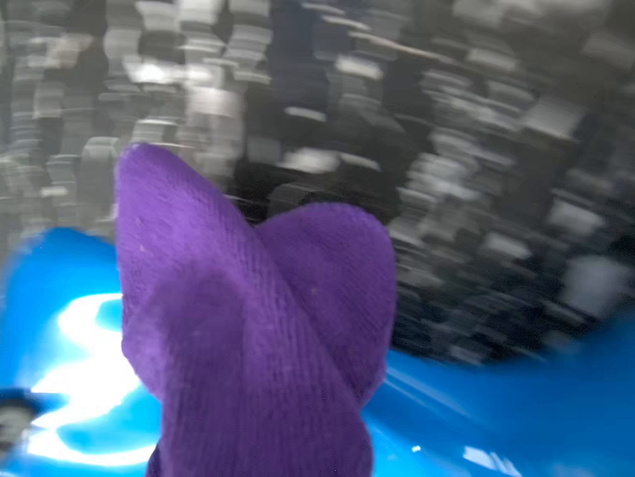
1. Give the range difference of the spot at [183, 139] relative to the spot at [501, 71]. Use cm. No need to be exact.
Close to 3 cm.
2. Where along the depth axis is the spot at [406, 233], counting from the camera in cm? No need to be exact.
That's 11 cm.
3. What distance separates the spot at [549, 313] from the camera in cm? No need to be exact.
Somewhere near 11 cm.
